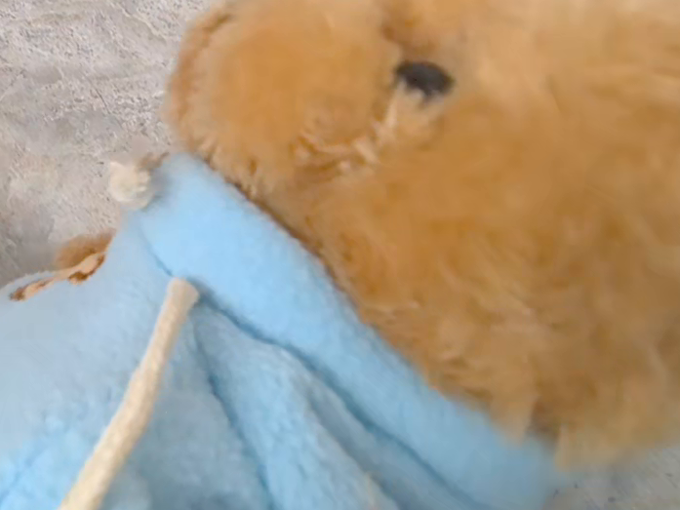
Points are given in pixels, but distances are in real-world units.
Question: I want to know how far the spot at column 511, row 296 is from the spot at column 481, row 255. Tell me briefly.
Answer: Straight line: 0.7 centimetres.

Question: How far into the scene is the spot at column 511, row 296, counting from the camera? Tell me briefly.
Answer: Estimated at 11.3 centimetres.

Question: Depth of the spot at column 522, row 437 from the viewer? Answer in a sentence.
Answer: The spot at column 522, row 437 sits about 12.2 centimetres away.

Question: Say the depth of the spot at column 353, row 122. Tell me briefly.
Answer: Estimated at 11.9 centimetres.

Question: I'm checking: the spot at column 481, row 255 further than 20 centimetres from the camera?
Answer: No.

